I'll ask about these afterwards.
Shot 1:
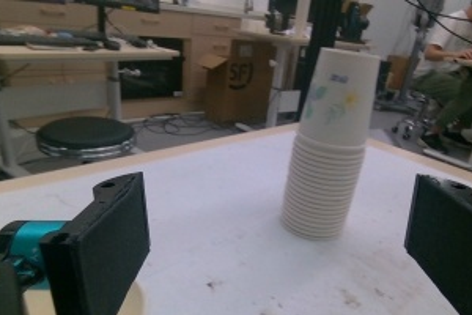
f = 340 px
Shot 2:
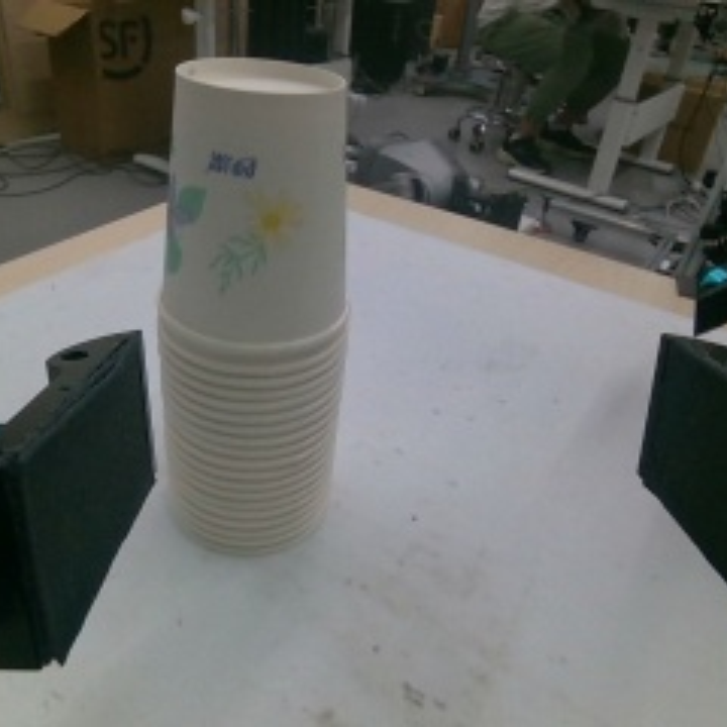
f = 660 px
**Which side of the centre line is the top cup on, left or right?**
Left

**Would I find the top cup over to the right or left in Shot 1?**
Right

